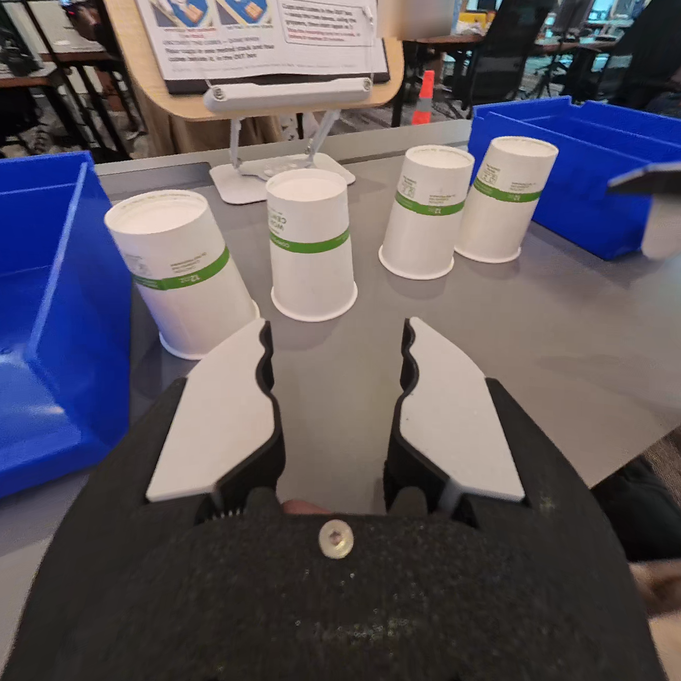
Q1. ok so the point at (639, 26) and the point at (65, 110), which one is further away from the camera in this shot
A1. point at (639, 26)

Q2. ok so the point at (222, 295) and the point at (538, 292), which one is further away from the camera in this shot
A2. point at (538, 292)

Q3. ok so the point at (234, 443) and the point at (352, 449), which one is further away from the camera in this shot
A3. point at (352, 449)

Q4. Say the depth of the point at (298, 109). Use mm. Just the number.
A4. 366

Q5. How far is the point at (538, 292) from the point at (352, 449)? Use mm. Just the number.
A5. 266

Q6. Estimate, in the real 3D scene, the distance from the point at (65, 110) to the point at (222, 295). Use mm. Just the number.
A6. 2644

